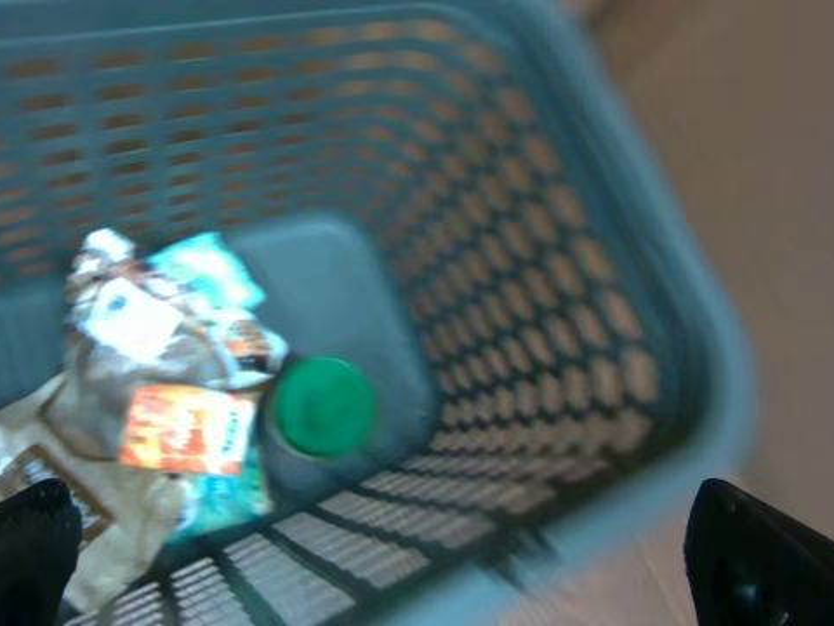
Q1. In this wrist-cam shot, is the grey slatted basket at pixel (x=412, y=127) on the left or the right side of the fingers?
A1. right

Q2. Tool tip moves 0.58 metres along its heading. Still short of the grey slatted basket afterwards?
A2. no

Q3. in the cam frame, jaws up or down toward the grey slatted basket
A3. up

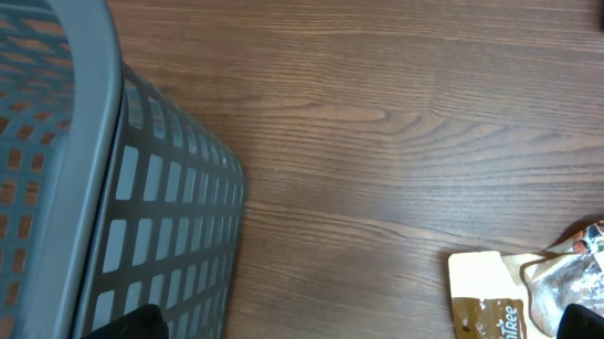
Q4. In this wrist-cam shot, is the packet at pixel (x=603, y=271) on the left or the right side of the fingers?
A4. right

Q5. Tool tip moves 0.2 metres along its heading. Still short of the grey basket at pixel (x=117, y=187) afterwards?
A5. no

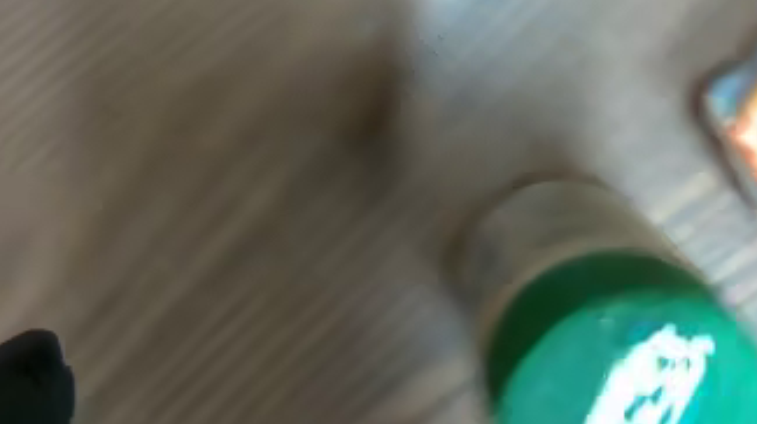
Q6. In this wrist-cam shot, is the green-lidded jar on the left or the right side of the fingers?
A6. right

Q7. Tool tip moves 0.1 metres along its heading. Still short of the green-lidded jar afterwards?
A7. no

